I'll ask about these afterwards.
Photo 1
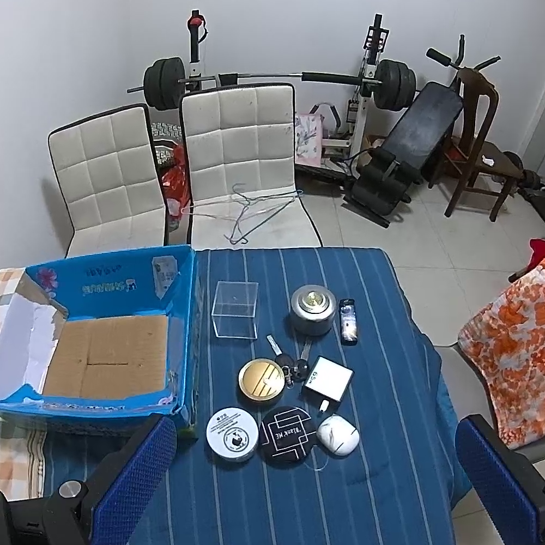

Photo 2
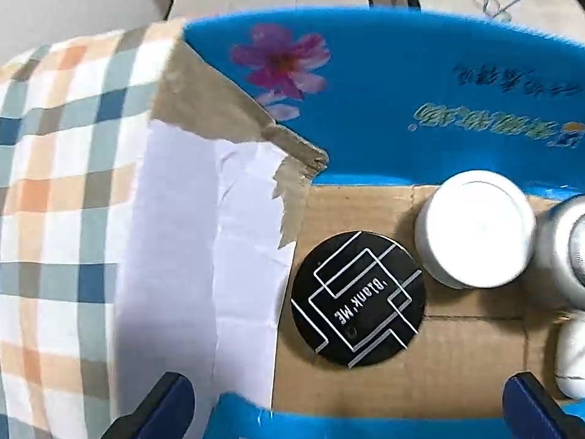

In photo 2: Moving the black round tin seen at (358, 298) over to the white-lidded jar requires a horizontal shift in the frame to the right.
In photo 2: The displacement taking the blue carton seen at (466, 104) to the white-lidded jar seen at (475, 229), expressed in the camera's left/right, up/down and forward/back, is 0.9 centimeters right, 6.3 centimeters down and 2.2 centimeters forward.
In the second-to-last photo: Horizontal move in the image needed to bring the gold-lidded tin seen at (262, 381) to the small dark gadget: right.
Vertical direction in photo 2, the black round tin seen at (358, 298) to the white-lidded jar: up.
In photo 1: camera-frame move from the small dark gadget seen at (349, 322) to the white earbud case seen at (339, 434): 2.3 centimeters left, 14.4 centimeters down and 11.3 centimeters back
